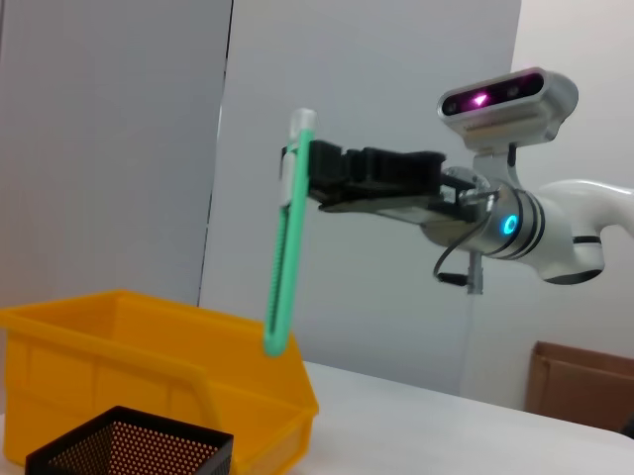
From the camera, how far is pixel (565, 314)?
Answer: 253.2 cm.
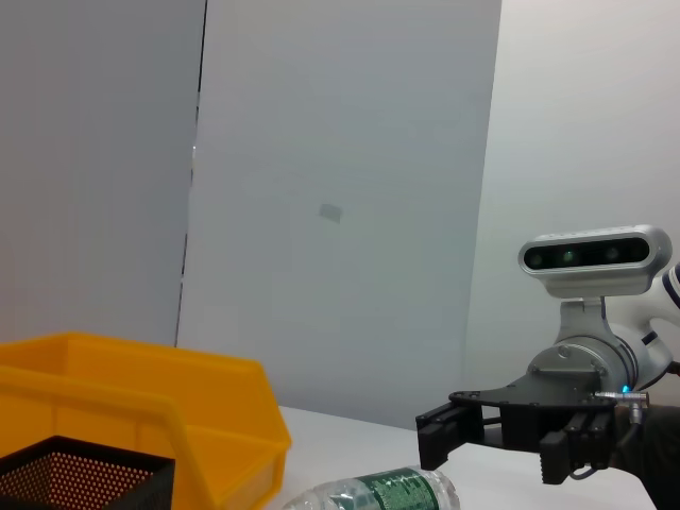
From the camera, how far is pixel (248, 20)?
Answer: 89.6 cm.
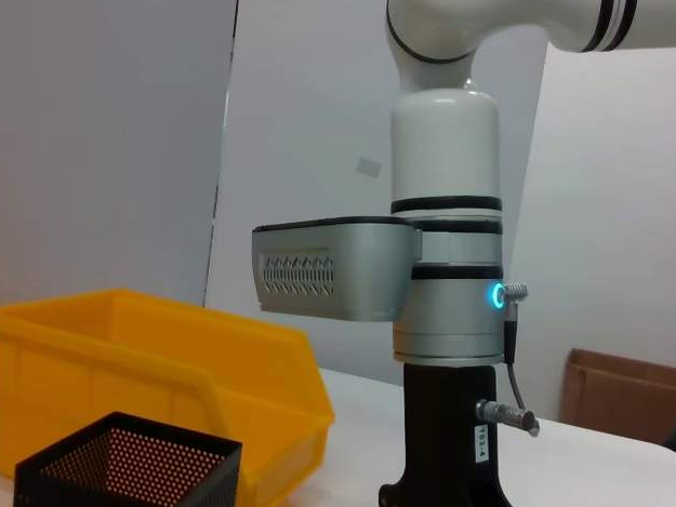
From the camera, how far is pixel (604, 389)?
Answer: 250.3 cm.
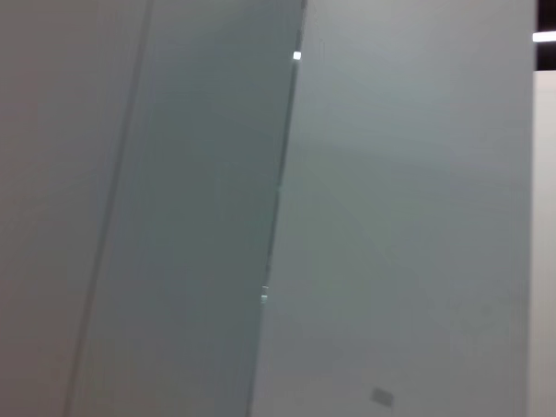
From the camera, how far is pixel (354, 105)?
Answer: 96.9 cm.
